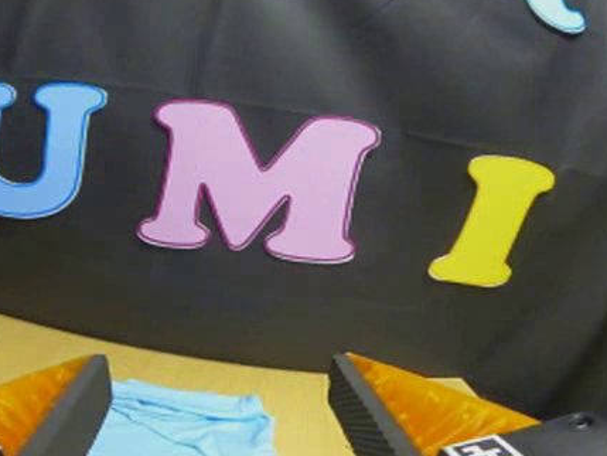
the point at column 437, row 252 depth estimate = 31 in
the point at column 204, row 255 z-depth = 30 in
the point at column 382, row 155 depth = 29 in
